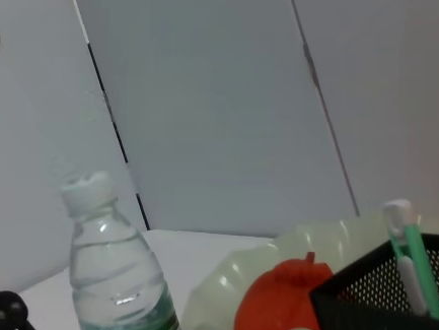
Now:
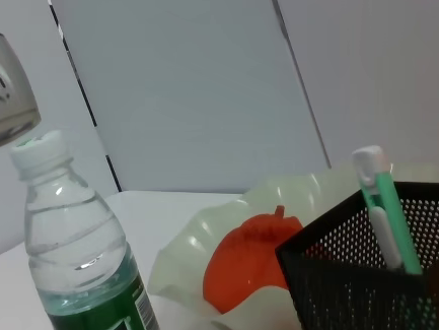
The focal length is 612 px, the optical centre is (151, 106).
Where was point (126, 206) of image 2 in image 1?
[157, 244]
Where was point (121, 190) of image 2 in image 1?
[149, 228]
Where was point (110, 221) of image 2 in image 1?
[149, 259]
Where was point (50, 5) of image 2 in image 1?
[87, 44]
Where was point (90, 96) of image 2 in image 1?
[123, 136]
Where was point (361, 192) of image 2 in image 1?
[390, 242]
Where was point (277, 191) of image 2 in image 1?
[306, 237]
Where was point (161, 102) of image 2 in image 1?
[193, 144]
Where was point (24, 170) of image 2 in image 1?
[73, 208]
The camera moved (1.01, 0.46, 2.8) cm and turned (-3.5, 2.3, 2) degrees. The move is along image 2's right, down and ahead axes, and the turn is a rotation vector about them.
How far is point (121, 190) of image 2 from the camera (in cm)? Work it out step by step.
Match in image 1: (149, 228)
Lens distortion: small
With the camera's turn undone = (149, 228) rotated by (3.5, -2.3, -2) degrees = (128, 190)
Parallax in x = 128 - 121 = 7 px, too small to triangulate
Depth by eye: about 92.5 cm
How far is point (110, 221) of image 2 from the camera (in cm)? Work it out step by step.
Match in image 1: (149, 259)
Lens distortion: small
With the camera's turn undone = (149, 259) rotated by (3.5, -2.3, -2) degrees = (129, 220)
Parallax in x = 129 - 110 = 19 px
Pixels from centre = 129 - 151 = -22 px
Depth = (focal length * move right - pixels from centre * move ahead) / parallax = (612 * 1.01 - (-22) * 2.8) / 19 = (618.12 - (-61.6)) / 19 = 679.72 / 19 = 35.8 cm
